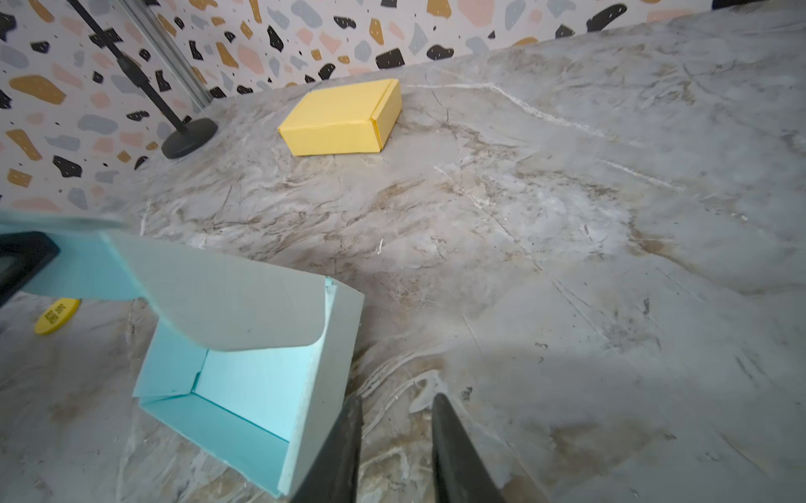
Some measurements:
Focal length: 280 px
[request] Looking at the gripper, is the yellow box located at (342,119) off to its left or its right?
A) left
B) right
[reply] A) left
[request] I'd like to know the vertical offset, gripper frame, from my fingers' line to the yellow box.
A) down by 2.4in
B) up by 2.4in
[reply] B) up by 2.4in
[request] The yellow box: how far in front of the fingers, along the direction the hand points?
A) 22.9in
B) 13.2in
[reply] B) 13.2in
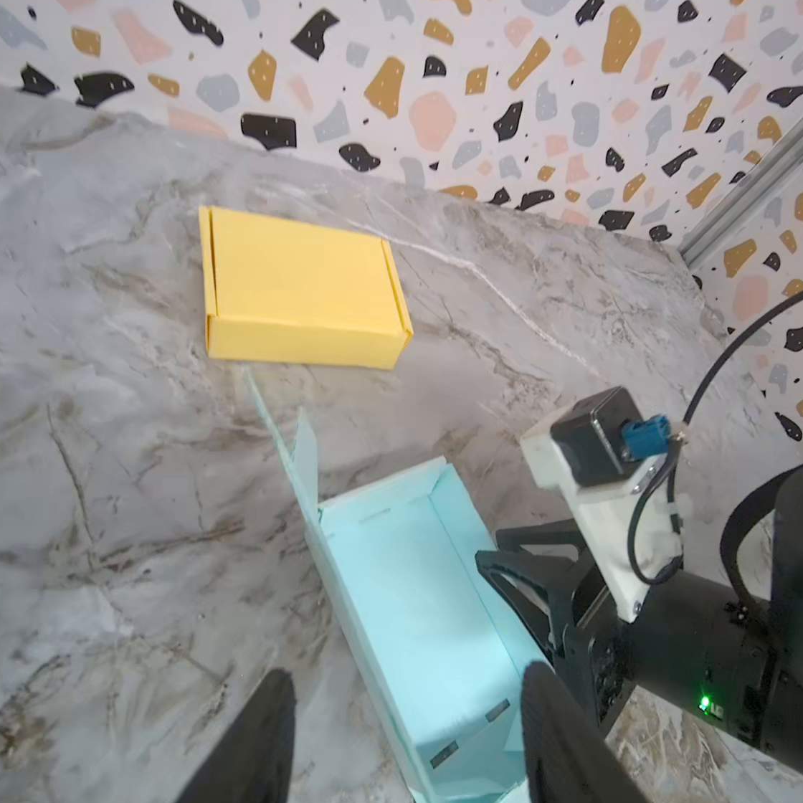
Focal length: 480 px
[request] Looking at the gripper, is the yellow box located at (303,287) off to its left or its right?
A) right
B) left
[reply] B) left
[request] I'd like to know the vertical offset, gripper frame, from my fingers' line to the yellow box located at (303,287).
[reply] Up by 0.4in
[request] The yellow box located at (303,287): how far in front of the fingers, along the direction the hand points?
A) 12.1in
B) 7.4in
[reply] A) 12.1in
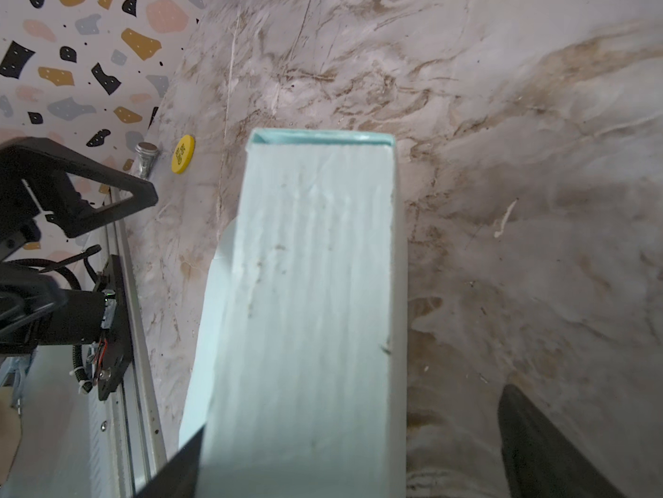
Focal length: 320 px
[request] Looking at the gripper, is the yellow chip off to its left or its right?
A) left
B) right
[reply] A) left
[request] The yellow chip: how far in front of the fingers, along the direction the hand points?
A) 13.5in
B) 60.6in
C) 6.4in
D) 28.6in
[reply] A) 13.5in
